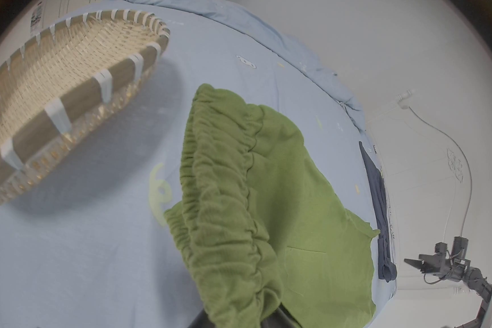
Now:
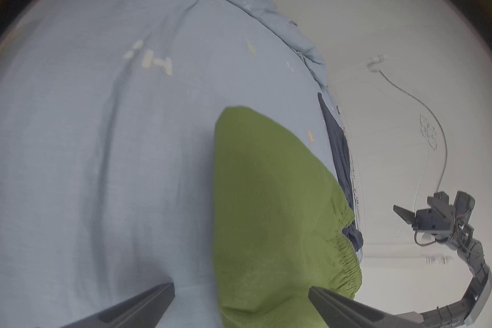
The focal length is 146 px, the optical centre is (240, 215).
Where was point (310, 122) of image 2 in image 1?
[356, 176]
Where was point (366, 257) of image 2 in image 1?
[399, 289]
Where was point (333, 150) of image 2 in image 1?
[372, 194]
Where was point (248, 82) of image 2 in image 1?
[324, 159]
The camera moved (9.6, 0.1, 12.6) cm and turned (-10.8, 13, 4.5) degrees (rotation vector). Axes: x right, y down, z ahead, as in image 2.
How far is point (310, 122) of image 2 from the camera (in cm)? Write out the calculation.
Same point in image 1: (356, 176)
Lens distortion: too large to triangulate
Depth by eye ~ 31.3 cm
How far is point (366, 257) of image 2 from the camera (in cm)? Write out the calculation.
Same point in image 1: (399, 289)
Lens distortion: too large to triangulate
Depth by eye ~ 66.7 cm
